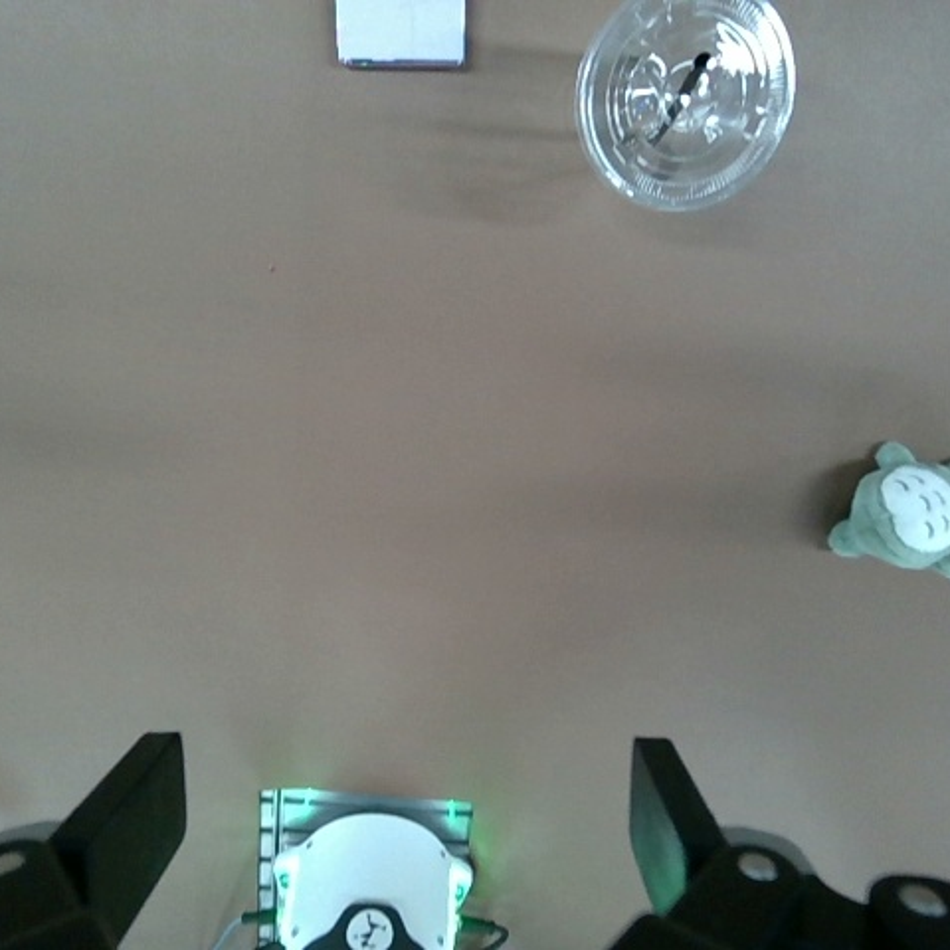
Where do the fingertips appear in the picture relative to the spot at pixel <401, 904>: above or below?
Above.
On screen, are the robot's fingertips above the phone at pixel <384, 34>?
No.
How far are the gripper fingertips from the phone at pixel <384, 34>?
About 17.0 in.
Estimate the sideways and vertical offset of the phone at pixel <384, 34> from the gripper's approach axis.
Left 1.3 in, up 11.3 in.
